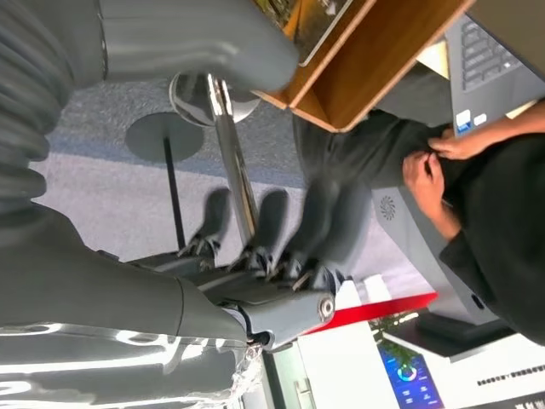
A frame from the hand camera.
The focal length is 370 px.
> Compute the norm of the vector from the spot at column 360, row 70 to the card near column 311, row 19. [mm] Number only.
50
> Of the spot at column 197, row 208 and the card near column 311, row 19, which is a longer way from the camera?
spot at column 197, row 208
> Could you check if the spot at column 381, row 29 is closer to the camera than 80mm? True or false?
false
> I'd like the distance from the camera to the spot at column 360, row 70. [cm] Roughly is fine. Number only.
20
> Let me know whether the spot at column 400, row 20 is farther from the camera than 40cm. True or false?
false
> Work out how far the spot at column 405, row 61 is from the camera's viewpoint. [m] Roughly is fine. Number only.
0.17
